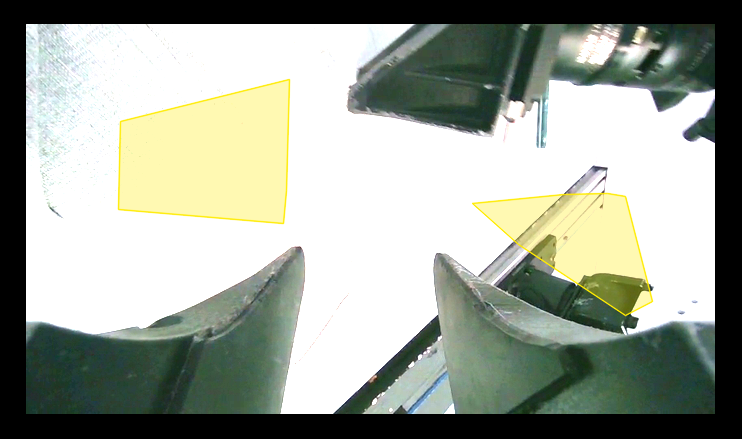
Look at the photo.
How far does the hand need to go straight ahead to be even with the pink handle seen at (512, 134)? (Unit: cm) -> 24.1
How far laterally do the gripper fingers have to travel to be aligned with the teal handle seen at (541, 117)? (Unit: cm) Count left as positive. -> -20.8
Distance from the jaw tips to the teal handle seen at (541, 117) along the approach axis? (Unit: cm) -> 28.2
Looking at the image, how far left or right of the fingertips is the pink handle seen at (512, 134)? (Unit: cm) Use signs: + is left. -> -15.9
